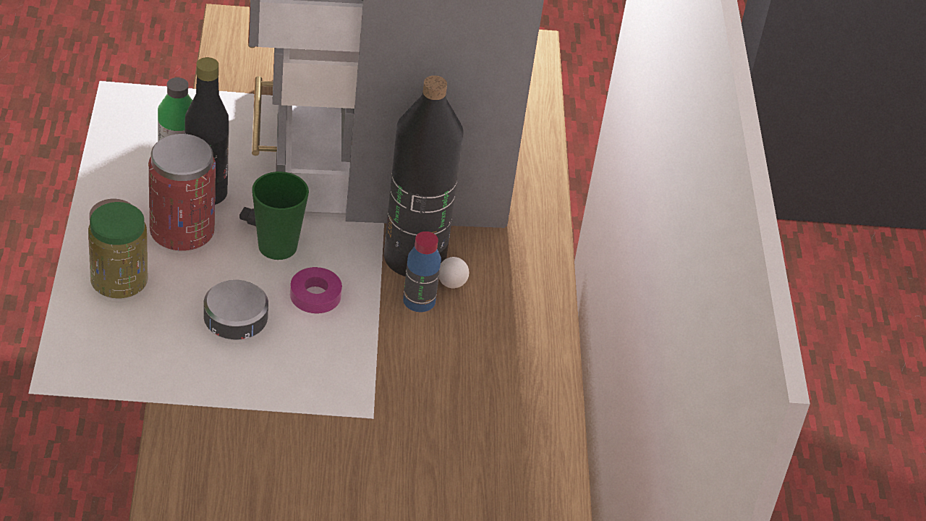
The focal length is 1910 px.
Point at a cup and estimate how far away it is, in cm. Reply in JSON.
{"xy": [279, 213], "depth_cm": 255.9}
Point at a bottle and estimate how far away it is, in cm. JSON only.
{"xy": [423, 174], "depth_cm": 250.5}
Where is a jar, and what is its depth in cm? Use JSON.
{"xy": [181, 192], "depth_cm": 254.5}
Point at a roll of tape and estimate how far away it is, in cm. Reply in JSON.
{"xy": [315, 299], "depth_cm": 256.2}
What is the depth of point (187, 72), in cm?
397.7
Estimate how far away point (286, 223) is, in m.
2.579
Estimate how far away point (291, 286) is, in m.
2.575
